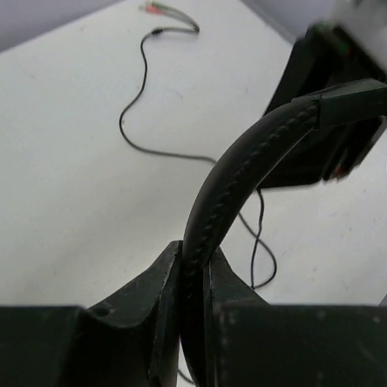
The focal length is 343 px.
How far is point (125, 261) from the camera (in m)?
0.467
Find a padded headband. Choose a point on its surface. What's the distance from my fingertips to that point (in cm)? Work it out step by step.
Where the fingertips would meet: at (195, 251), depth ~ 14.9 cm
Padded headband: at (236, 170), depth ~ 10.9 cm
Ahead = object depth - fingertip depth = 10.9 - 14.9 = -4.0 cm
Right of the fingertips ~ 1.4 cm
Down from the fingertips ~ -3.0 cm
Total distance = sqrt(ahead**2 + right**2 + down**2) = sqrt((-4.0)**2 + 1.4**2 + (-3.0)**2) = 5.2 cm
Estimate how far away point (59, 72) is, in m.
0.556
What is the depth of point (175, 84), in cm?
59.7
